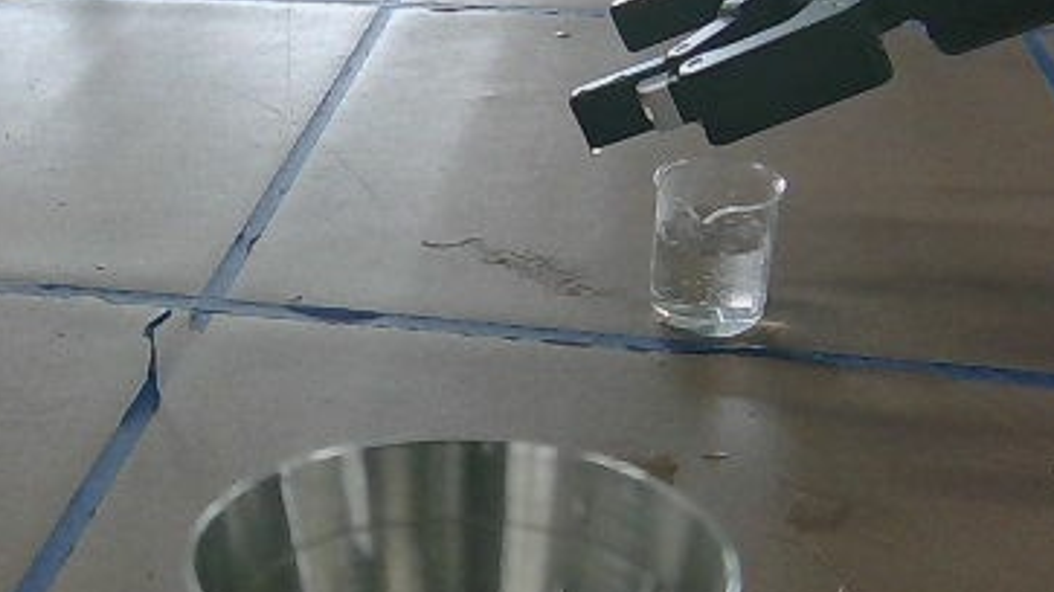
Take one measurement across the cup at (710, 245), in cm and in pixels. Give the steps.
Physical size ≈ 4.4 cm
Edge pixels: (654, 238), (769, 254)
Apparent size = √((769 − 654)² + (254 − 238)²) = 116 px
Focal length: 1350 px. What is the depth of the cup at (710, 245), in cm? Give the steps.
Depth = focal length × physical size / apparent size = 1350 × 4.4 / 116 = 51.2 cm
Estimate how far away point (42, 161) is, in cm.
70.9
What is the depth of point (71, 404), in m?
0.515
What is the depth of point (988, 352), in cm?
52.4
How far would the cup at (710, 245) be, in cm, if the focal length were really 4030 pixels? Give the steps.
Depth = focal length × physical size / apparent size = 4030 × 4.4 / 116 = 152.9 cm
